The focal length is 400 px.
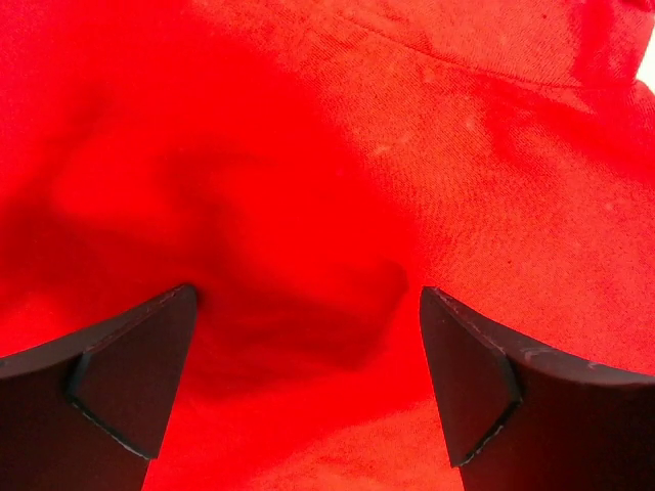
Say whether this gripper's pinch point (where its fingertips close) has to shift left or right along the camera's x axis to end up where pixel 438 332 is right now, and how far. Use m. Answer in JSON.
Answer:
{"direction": "right", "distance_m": 0.042}

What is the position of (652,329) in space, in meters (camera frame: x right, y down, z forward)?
(0.162, 0.039, 0.193)

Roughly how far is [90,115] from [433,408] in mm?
182

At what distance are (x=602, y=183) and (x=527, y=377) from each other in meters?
0.13

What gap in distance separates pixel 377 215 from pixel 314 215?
24mm

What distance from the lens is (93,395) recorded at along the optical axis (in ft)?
0.28

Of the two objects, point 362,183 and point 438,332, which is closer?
point 438,332

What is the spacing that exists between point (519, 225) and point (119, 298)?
0.16 m

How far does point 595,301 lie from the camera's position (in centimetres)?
18.2

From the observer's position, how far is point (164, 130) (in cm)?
13.1

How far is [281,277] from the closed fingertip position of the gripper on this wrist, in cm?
1.1

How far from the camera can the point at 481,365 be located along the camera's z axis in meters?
0.09

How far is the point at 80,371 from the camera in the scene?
80mm

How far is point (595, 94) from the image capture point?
0.15 meters

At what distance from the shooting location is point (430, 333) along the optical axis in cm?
13.5

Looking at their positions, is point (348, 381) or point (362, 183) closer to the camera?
point (362, 183)

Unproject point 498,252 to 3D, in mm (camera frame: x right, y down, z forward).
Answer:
(74, 1, 164)

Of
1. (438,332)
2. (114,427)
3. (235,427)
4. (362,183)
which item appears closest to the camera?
(114,427)

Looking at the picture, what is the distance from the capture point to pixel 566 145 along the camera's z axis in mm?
153

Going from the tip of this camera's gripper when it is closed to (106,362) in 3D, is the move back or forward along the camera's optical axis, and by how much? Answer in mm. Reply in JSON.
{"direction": "back", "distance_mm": 60}

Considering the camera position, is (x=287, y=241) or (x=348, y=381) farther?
(x=348, y=381)

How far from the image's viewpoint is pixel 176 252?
0.14 meters

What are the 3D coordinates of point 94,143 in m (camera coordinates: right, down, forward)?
(-0.074, -0.035, 0.131)

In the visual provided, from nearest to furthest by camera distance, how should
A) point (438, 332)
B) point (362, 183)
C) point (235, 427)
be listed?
1. point (438, 332)
2. point (362, 183)
3. point (235, 427)

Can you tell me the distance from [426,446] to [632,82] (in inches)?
6.97

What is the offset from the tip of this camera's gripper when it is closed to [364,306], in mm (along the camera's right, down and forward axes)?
(23, 6, 12)

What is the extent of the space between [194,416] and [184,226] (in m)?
0.09
